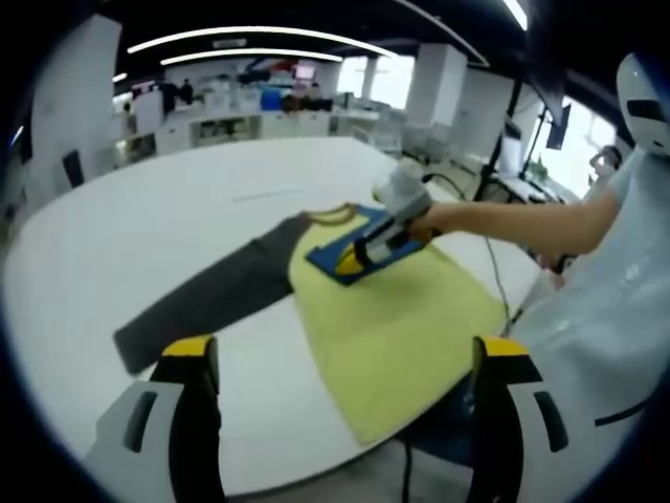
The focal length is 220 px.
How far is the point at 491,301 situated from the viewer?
36.9 cm

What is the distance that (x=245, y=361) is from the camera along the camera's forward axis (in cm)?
23.1

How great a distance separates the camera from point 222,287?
0.308m

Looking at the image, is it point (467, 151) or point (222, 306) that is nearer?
point (222, 306)

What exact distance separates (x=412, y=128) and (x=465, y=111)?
1965 mm

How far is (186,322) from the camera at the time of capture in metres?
0.247

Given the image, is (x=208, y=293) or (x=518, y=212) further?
(x=208, y=293)

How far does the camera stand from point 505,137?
0.590 metres

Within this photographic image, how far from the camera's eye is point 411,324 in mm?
314

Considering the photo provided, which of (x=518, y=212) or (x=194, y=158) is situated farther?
(x=194, y=158)

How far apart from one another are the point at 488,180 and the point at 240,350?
40.17 inches

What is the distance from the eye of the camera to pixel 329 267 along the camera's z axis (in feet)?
1.237

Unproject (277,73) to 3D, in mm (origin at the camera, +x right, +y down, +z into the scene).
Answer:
(-1784, -4627, 4493)

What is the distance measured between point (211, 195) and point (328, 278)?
1.344 feet

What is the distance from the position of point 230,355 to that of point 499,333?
17.14 inches

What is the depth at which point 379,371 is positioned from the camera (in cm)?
25.0

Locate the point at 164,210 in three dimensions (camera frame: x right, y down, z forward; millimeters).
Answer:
(-465, -91, 433)

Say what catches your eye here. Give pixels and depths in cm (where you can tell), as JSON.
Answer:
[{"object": "round white table", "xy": [126, 241]}, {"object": "shirt", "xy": [387, 314], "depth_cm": 32.4}]
